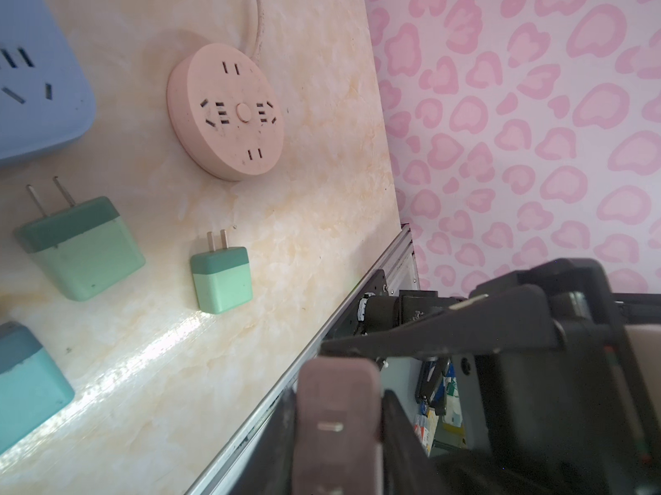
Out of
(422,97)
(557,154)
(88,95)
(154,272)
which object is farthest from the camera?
(422,97)

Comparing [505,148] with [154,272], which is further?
[505,148]

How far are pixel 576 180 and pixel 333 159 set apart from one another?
473mm

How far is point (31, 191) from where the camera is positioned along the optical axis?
0.158m

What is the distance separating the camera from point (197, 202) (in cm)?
23.9

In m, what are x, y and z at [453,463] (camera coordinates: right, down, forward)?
(0.054, 0.090, 0.122)

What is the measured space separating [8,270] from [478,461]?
0.824ft

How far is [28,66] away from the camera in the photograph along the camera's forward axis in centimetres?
13.7

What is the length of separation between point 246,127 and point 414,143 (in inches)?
19.25

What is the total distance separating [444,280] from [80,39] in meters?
0.734

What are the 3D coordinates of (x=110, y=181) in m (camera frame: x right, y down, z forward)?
(-0.147, -0.041, 0.189)

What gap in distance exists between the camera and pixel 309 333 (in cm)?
35.6

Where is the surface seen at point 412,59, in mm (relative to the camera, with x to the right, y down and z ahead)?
(173, -368, 580)

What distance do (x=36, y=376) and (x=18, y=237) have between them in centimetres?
7.1

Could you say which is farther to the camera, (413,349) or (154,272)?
(154,272)

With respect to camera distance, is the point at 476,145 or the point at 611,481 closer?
the point at 611,481

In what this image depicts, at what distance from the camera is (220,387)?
250 millimetres

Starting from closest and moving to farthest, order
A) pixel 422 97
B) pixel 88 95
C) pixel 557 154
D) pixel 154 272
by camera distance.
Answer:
pixel 88 95 < pixel 154 272 < pixel 557 154 < pixel 422 97

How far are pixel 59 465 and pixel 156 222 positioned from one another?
0.146 m

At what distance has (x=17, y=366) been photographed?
13.4 centimetres

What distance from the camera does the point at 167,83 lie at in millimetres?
220

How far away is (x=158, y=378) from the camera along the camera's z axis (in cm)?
20.9

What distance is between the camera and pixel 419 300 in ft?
1.283
